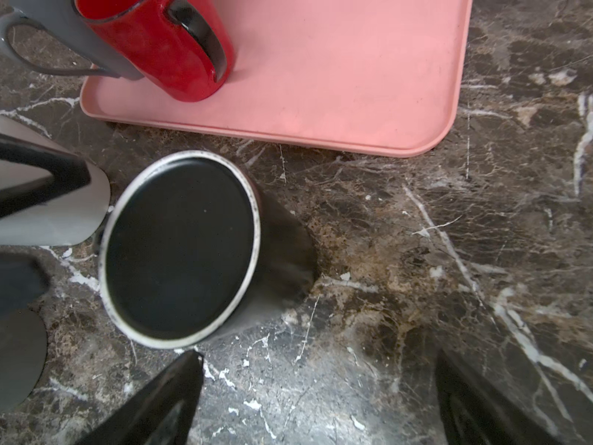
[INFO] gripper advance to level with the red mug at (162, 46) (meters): 0.16
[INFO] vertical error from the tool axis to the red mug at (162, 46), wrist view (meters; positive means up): +0.11
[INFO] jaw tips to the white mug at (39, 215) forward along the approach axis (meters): 0.11
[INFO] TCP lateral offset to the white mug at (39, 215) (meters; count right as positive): -0.22
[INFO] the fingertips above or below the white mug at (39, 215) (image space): below
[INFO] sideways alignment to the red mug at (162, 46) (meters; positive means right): -0.12
